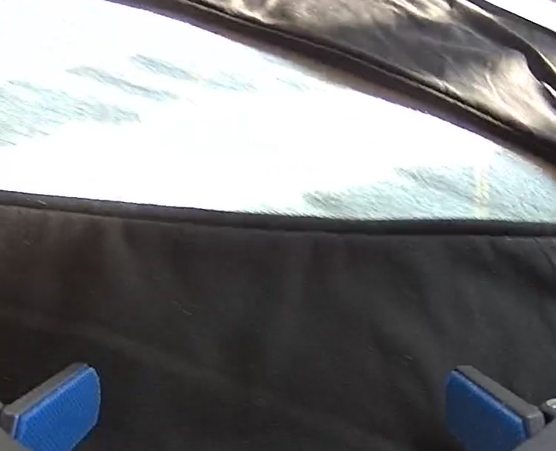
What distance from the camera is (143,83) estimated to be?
0.872 feet

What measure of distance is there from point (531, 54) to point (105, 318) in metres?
0.406

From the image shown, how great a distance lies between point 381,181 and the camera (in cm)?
26.4

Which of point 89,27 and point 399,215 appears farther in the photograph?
point 89,27

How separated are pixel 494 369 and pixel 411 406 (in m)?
0.046

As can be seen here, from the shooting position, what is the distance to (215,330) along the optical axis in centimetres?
18.4

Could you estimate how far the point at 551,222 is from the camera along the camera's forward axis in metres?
0.275

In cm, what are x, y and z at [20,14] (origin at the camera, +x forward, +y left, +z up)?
(28.0, 14.9, 12.4)

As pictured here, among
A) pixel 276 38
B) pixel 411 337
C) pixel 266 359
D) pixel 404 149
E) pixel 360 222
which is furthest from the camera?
pixel 276 38

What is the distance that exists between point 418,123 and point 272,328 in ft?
0.549

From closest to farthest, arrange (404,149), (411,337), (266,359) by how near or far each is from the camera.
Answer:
(266,359) < (411,337) < (404,149)

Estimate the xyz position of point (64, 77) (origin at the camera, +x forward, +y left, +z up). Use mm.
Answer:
(254, 106, 74)

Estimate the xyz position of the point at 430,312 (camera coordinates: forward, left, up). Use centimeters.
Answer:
(21.5, -6.1, -3.5)

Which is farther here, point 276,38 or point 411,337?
point 276,38

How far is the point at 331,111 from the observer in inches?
11.42

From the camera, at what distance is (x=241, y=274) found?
20.1cm

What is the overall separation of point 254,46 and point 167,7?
6.3 centimetres

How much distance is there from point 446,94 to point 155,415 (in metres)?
0.252

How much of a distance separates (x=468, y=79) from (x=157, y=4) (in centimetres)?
21.0

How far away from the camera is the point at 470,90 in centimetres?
33.5

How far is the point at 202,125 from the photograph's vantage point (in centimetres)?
25.6

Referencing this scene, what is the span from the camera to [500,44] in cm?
42.1

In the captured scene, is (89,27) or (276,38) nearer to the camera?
(89,27)
